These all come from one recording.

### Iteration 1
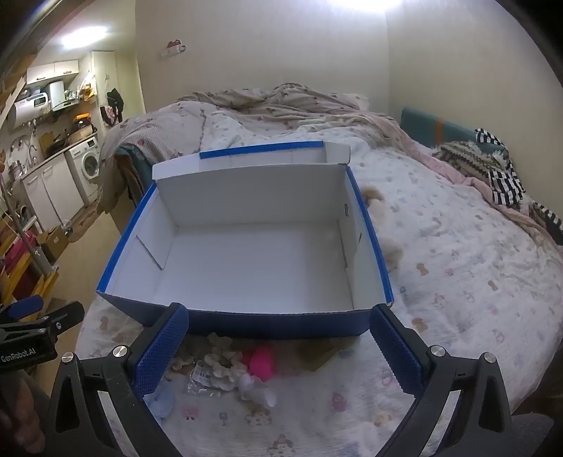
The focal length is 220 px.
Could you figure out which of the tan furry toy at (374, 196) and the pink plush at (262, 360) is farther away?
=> the tan furry toy
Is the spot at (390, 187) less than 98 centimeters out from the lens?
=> yes

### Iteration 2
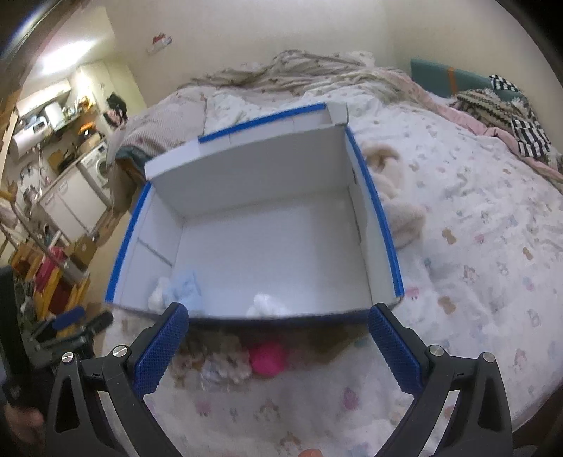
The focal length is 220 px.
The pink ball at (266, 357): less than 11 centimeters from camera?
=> no

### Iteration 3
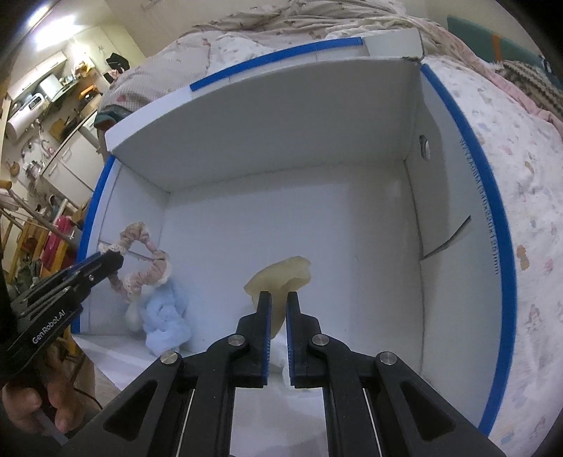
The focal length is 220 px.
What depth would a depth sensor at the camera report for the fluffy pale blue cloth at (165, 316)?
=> ~18.1 centimeters

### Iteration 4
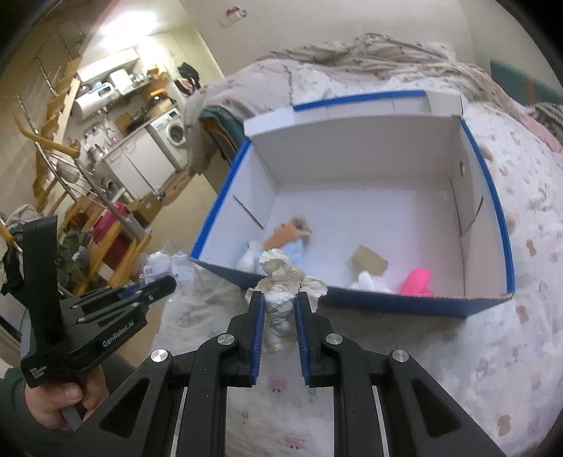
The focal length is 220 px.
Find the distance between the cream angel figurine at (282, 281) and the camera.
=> ~13.6 centimeters
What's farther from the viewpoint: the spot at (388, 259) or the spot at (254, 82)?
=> the spot at (254, 82)
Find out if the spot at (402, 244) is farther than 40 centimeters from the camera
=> no
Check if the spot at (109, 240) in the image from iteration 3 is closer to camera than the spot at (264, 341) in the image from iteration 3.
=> no
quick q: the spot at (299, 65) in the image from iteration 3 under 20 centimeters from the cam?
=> yes
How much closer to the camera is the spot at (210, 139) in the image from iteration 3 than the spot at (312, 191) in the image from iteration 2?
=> 16.1 centimeters
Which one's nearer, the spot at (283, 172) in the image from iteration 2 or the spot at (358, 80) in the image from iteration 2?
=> the spot at (283, 172) in the image from iteration 2
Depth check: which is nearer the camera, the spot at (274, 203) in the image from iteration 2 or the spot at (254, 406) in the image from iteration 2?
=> the spot at (254, 406) in the image from iteration 2
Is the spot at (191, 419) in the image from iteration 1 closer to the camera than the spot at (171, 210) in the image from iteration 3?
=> yes
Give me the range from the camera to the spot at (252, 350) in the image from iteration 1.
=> ~24.4 centimeters
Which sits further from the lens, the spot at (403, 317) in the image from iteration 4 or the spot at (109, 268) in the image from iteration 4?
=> the spot at (109, 268) in the image from iteration 4
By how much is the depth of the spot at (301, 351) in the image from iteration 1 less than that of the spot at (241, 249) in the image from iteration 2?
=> 8.4 centimeters
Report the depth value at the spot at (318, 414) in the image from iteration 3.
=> ~14.7 centimeters
